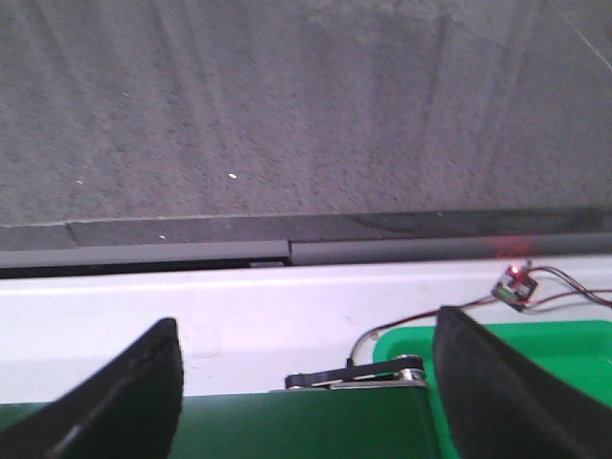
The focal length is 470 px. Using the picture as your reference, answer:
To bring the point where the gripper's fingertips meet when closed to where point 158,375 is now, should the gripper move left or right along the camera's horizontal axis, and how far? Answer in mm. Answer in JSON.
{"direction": "left", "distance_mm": 32}

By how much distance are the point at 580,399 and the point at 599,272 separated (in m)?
0.545

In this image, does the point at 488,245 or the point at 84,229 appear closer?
the point at 84,229

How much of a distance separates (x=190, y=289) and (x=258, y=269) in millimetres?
80

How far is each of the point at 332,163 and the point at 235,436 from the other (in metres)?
0.302

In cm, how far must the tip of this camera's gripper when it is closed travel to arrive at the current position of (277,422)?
27.6

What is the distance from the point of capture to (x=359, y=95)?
2.073ft

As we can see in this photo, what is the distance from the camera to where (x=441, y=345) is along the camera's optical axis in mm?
108

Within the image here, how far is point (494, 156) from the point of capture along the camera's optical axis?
21.17 inches

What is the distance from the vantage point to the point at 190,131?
0.582 meters

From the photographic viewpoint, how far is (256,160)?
54.3cm

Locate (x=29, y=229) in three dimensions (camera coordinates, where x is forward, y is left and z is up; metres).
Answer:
(0.482, 0.278, -0.012)

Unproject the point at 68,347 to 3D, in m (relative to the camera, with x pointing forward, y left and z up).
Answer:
(0.489, 0.242, -0.133)

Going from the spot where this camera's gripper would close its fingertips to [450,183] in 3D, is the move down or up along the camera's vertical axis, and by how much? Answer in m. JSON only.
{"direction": "up", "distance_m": 0.070}

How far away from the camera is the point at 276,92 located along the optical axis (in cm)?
63.9

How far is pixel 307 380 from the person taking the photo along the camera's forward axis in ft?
1.284

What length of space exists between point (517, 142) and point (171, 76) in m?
0.466

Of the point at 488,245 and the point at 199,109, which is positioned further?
the point at 199,109

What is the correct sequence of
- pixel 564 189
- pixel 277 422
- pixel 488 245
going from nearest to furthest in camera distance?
pixel 277 422, pixel 564 189, pixel 488 245

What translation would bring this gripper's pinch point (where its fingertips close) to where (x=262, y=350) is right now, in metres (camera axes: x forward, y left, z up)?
(0.358, 0.044, -0.101)

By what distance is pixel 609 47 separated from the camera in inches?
28.31

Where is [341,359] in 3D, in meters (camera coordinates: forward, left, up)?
(0.464, -0.038, -0.138)

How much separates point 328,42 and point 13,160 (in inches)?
18.31

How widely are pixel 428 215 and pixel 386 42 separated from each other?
366 mm

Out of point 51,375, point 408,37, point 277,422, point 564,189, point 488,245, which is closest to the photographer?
point 277,422

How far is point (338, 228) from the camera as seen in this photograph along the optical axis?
495mm
